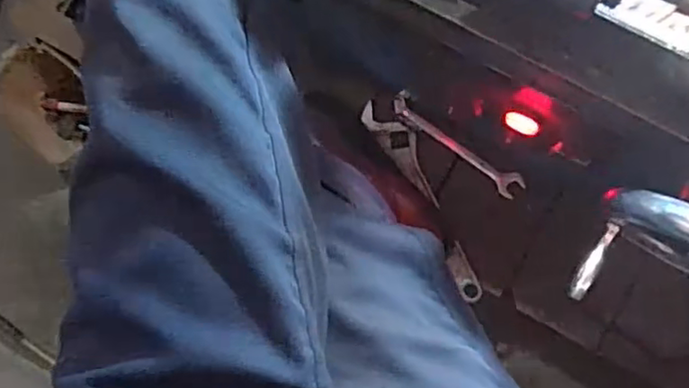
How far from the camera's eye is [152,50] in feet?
0.80

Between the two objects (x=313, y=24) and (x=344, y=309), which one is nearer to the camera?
(x=344, y=309)

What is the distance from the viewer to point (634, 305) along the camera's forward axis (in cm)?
81.7

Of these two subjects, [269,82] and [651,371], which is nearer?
[269,82]

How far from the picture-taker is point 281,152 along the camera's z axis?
0.28 metres

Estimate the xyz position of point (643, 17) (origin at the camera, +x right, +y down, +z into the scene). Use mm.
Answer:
(145, -85, 310)

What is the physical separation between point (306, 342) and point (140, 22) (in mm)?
143

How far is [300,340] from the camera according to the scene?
0.26 metres

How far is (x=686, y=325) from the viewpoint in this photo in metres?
0.81

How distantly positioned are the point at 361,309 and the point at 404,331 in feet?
0.10

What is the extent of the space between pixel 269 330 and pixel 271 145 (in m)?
0.08

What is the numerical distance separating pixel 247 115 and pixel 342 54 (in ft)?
1.78

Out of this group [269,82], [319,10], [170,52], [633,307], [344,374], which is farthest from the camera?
[633,307]

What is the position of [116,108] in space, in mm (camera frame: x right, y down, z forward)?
(-88, -33, 247)

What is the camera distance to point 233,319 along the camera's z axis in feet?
0.84

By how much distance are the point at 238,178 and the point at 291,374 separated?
0.270ft

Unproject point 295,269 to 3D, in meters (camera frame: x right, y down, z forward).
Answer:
(-0.021, 0.032, 0.273)

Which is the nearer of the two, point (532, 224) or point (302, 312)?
point (302, 312)

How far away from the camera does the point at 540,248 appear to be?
836 mm

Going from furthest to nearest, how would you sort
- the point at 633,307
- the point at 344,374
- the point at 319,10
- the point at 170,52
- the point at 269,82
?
the point at 633,307
the point at 319,10
the point at 344,374
the point at 269,82
the point at 170,52

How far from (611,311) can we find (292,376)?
0.67 metres

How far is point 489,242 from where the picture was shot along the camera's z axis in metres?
0.85

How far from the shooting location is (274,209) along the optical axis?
0.876ft
